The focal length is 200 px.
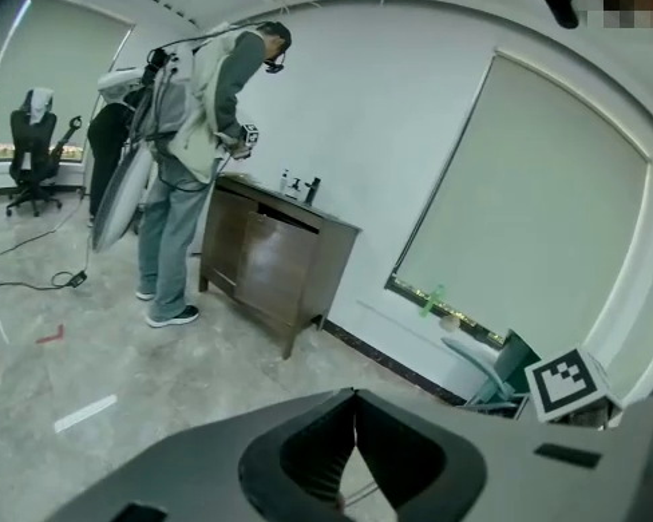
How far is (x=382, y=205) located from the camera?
1.20 m

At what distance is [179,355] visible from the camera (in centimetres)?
78.3

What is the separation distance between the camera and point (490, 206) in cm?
105.7

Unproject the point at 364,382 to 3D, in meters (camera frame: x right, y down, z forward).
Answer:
(0.214, 0.716, 1.047)

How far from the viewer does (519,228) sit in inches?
38.26

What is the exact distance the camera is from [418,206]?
1111 millimetres

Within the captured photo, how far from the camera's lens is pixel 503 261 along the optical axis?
3.373 ft

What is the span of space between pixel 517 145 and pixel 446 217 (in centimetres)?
74.6

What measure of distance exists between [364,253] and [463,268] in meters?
0.67

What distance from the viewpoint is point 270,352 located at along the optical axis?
1.04 m

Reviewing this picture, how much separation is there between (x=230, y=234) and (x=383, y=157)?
101.1cm

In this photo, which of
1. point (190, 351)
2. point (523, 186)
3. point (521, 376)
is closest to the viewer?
point (521, 376)

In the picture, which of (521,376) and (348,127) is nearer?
(521,376)

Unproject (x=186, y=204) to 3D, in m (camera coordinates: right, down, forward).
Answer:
(-0.594, -0.251, 0.788)

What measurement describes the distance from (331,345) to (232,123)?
1341 mm

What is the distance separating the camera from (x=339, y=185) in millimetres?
1318

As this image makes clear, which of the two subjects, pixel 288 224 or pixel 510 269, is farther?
pixel 510 269

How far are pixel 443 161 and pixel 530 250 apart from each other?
0.82 metres

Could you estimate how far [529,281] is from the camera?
3.107ft

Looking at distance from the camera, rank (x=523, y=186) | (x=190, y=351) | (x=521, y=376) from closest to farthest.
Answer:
1. (x=521, y=376)
2. (x=190, y=351)
3. (x=523, y=186)

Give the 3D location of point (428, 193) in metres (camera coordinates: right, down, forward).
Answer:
(0.587, -0.412, 1.080)

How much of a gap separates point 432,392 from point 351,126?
6.279 ft

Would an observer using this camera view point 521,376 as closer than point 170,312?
Yes
